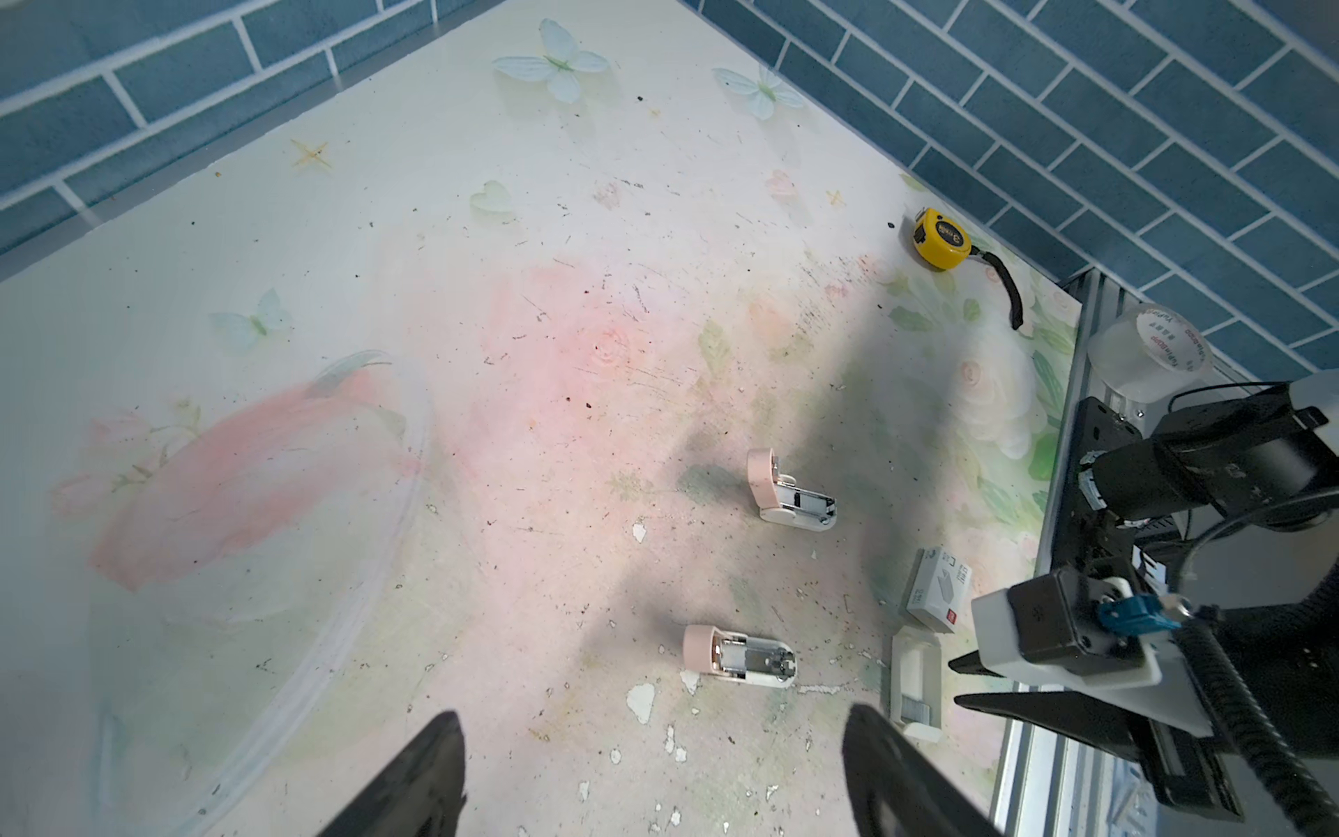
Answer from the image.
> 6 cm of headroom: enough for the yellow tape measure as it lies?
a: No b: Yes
b
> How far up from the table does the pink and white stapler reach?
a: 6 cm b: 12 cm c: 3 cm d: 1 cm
a
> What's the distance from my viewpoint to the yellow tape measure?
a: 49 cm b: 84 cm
a
